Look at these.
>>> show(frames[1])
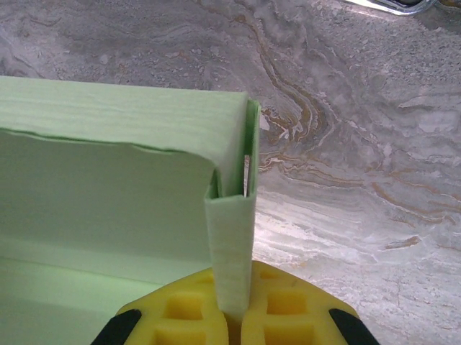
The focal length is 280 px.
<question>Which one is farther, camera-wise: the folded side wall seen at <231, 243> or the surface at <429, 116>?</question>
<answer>the surface at <429, 116></answer>
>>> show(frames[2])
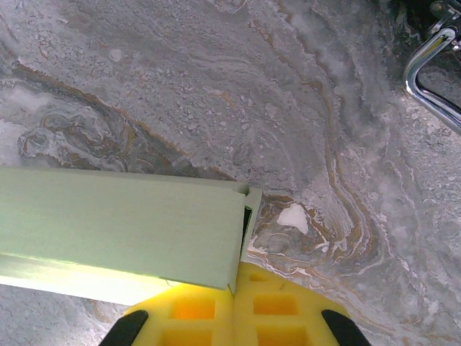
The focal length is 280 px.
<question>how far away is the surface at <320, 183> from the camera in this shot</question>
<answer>0.191 m</answer>
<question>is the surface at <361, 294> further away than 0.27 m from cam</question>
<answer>nope</answer>
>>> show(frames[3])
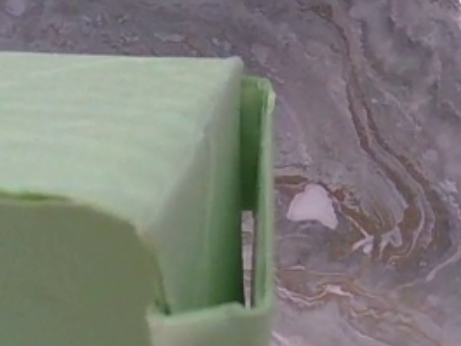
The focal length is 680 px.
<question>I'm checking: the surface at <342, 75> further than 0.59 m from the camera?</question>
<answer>nope</answer>
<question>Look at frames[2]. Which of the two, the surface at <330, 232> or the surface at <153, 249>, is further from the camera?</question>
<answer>the surface at <330, 232></answer>
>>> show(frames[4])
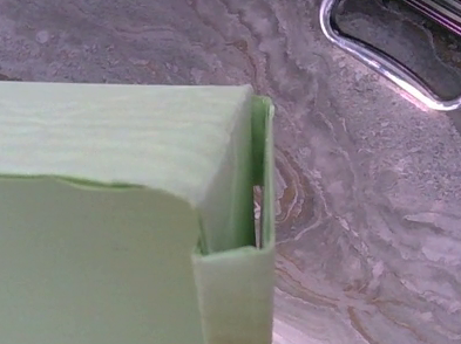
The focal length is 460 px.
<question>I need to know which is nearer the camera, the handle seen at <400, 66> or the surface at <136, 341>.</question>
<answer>the surface at <136, 341></answer>
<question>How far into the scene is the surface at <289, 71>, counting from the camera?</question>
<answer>0.290 m</answer>
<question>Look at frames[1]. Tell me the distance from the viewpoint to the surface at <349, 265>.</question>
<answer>0.223 m</answer>
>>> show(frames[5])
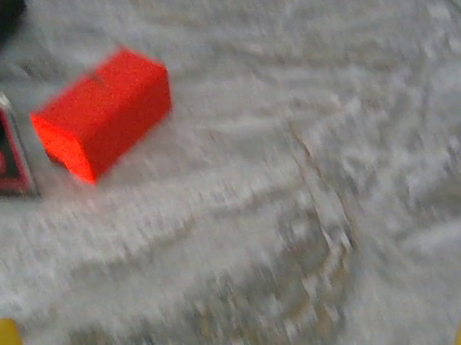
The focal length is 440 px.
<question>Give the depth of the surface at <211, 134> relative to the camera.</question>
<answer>0.224 m</answer>
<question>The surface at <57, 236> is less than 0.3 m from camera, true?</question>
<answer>yep</answer>
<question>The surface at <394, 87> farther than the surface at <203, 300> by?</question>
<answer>0.082 m</answer>
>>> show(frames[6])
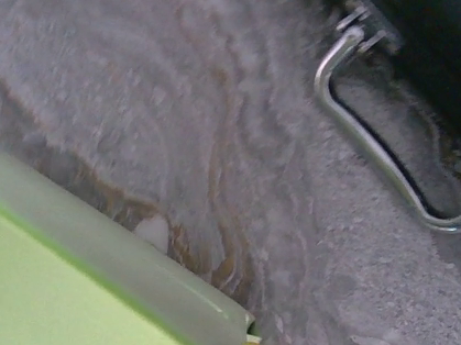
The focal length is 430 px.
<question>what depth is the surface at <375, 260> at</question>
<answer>0.203 m</answer>
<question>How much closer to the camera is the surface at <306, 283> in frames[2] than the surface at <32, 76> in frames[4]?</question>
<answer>0.149 m</answer>
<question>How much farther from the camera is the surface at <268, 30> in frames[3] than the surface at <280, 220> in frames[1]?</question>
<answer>0.080 m</answer>
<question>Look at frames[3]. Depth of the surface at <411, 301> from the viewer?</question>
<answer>0.276 m</answer>
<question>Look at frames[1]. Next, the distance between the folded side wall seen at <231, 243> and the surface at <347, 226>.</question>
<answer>0.193 m</answer>
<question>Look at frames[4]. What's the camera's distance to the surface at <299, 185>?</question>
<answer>0.275 m</answer>
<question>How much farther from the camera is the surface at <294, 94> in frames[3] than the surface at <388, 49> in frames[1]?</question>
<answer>0.101 m</answer>
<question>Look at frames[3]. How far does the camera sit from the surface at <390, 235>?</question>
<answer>0.285 m</answer>
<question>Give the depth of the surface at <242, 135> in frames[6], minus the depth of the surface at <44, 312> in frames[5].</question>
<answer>0.062 m</answer>
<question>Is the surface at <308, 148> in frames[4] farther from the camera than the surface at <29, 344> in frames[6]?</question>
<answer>yep</answer>
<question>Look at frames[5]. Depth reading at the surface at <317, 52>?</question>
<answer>0.269 m</answer>
